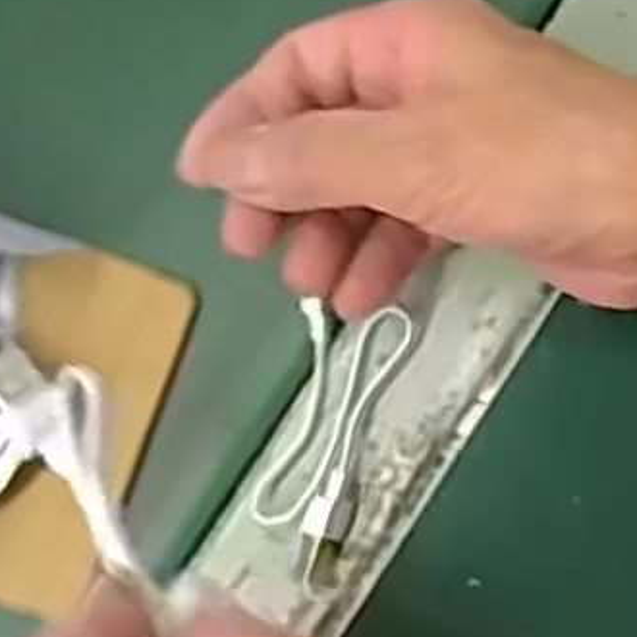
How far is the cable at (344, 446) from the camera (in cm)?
33.0
